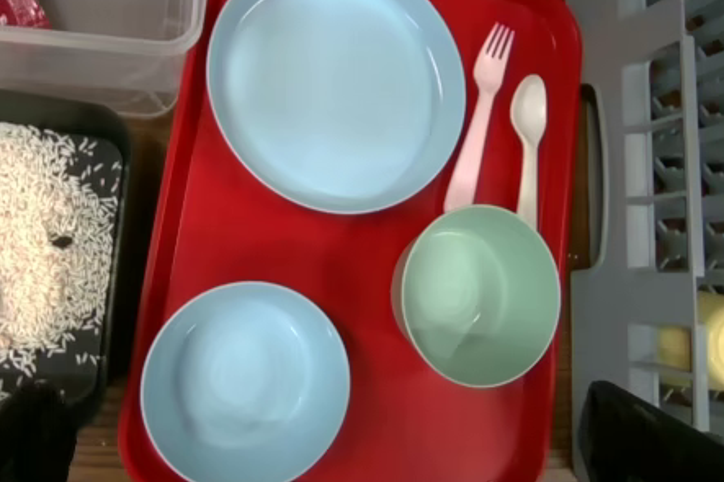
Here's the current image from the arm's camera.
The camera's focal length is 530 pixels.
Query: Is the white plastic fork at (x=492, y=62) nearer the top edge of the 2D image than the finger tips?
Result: Yes.
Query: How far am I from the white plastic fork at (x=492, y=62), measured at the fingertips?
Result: Approx. 38.1cm.
